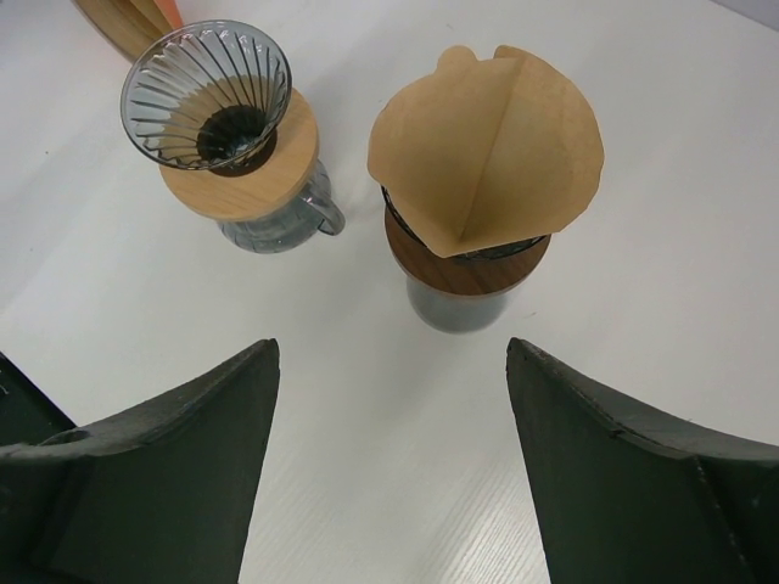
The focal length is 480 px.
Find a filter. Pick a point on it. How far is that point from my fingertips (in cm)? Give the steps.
Where the fingertips would meet: pixel (391, 348), depth ≈ 14.9 cm
Filter: pixel (487, 147), depth ≈ 25.6 cm
Forward = object depth − fingertip depth = 25.6 − 14.9 = 10.7 cm
Right of the fingertips ≈ 5.1 cm
Down from the fingertips ≈ -9.6 cm
Distance = √(forward² + right² + down²) = √(10.7² + 5.1² + (-9.6)²) = 15.3 cm
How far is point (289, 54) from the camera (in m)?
0.497
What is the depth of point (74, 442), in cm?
7.2
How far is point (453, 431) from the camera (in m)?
0.384
